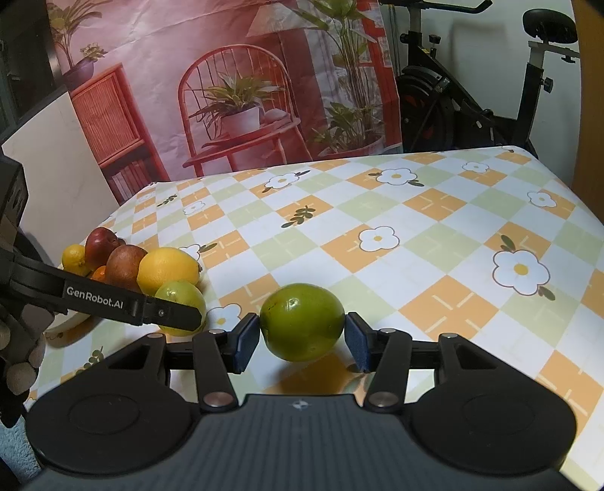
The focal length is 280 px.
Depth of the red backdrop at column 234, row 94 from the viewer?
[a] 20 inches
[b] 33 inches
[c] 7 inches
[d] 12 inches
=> b
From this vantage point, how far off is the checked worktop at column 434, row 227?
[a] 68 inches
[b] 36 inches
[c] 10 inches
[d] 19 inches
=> c
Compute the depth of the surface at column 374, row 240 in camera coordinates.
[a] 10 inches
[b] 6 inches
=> a
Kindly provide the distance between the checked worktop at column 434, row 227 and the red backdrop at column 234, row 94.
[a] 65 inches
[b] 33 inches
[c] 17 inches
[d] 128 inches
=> b
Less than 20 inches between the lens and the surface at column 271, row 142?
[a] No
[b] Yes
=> a
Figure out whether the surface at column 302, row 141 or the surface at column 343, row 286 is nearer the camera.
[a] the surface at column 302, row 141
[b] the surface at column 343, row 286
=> b
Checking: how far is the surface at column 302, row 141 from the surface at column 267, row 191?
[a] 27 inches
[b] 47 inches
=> a
